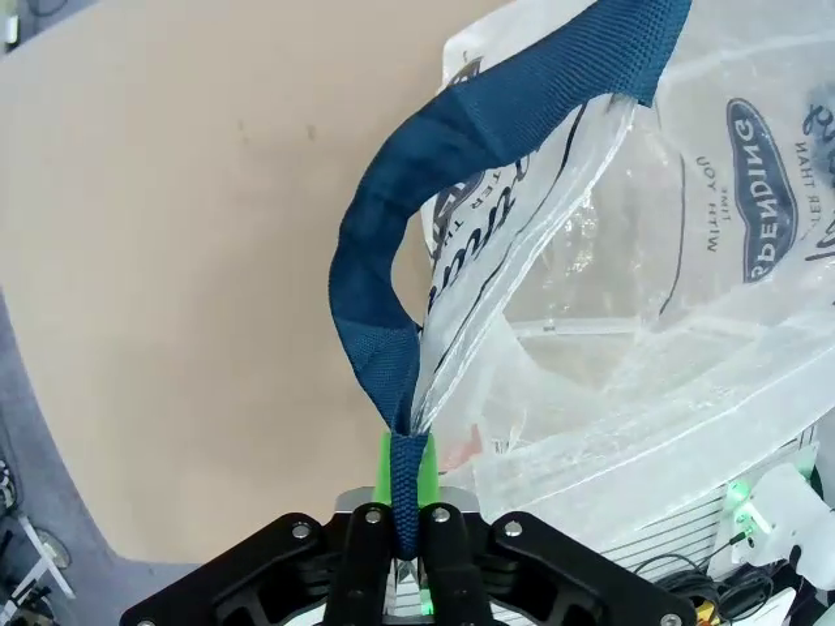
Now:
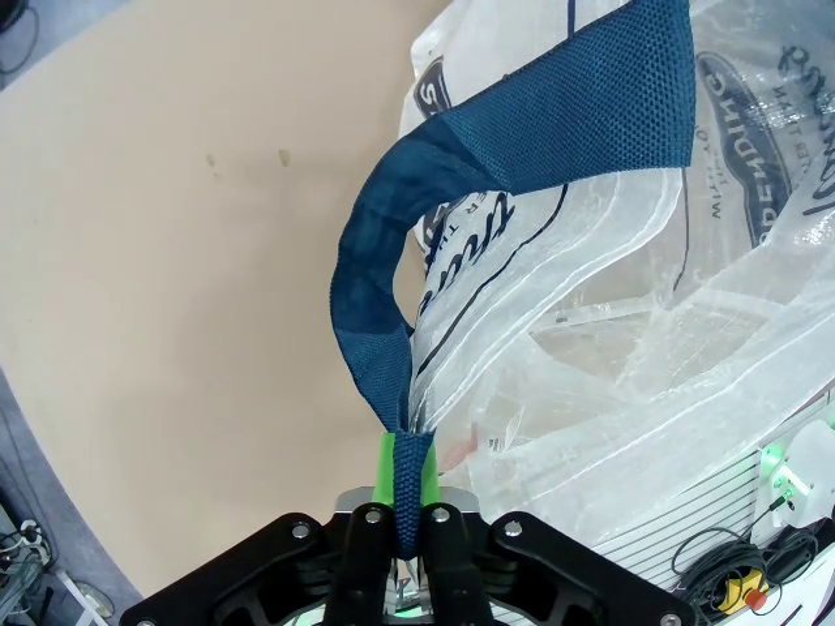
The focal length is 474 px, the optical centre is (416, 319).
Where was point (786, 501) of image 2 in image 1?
[746, 537]
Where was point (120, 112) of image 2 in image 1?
[161, 66]
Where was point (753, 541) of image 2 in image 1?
[709, 574]
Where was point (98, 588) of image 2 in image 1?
[57, 538]
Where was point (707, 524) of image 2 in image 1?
[666, 550]
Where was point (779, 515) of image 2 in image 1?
[738, 551]
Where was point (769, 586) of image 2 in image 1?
[720, 620]
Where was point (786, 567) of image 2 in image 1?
[738, 605]
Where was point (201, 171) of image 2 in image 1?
[231, 133]
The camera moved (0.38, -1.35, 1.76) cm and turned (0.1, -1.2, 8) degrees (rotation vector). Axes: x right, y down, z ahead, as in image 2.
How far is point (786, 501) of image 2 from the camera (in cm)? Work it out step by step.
Match in image 1: (746, 537)
Lens distortion: too large to triangulate
Estimated depth ≈ 57.9 cm
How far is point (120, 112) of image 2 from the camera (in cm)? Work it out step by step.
Match in image 1: (161, 66)
Lens distortion: too large to triangulate
Estimated depth ≈ 30.6 cm
